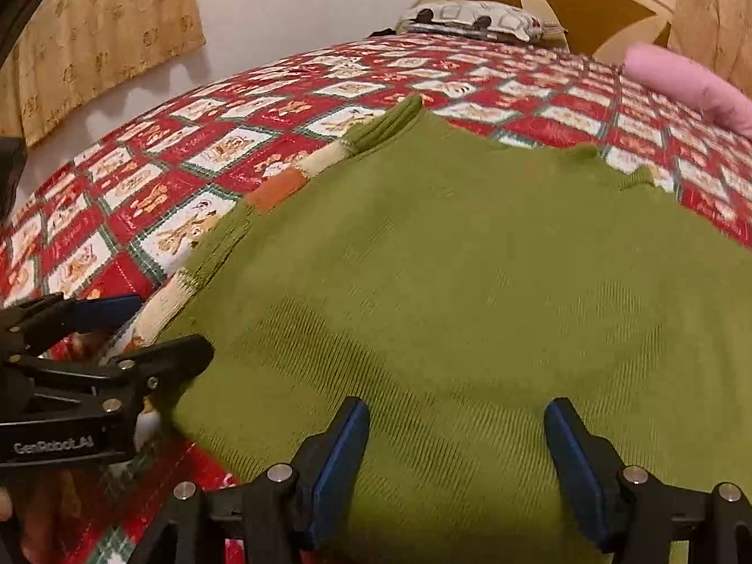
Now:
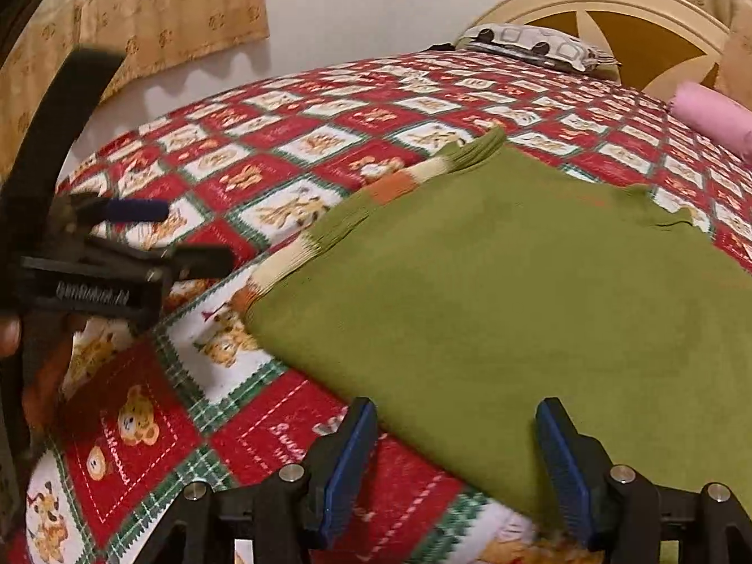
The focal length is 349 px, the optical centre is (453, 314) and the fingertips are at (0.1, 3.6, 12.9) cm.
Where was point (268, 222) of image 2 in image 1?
[164, 248]
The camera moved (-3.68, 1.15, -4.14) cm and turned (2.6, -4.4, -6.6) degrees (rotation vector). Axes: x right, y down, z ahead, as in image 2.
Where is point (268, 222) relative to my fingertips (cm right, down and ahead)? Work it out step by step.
In image 1: (164, 248)
Lens distortion: too large to triangulate
Depth by eye ≈ 23.5 cm
Right of the camera ≈ -14.3 cm
Down from the camera ≈ -7.1 cm
From the fingertips = (right, down, depth) − fingertips = (-14.3, -7.1, 23.5) − (0.1, 3.6, 12.9) = (-14.4, -10.7, 10.6) cm
Would the fingertips close on that exact spot? no
